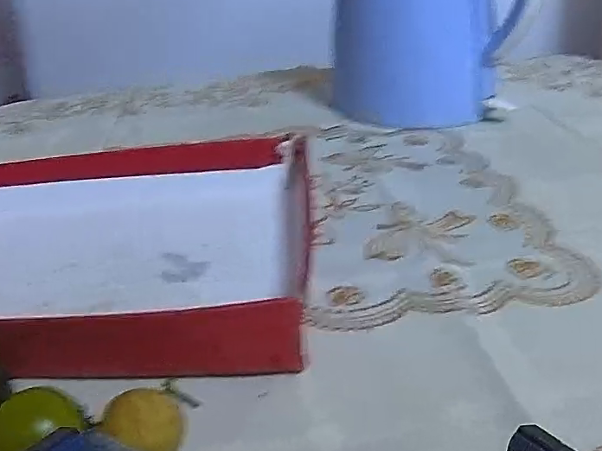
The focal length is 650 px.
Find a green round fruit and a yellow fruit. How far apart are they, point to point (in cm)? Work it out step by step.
Green round fruit: pixel (34, 411), depth ≈ 20.4 cm
Yellow fruit: pixel (144, 419), depth ≈ 21.0 cm
Offset in the image plane ≈ 3.8 cm
Depth offset = 21.0 − 20.4 = 0.6 cm
Straight-line distance = √(offset in the image plane² + depth offset²) = √(3.8² + 0.6²) = 3.8 cm
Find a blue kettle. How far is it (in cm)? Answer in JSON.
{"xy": [418, 44], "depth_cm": 51.0}
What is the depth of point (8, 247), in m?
0.370
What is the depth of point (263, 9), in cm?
115.8
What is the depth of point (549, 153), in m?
0.474
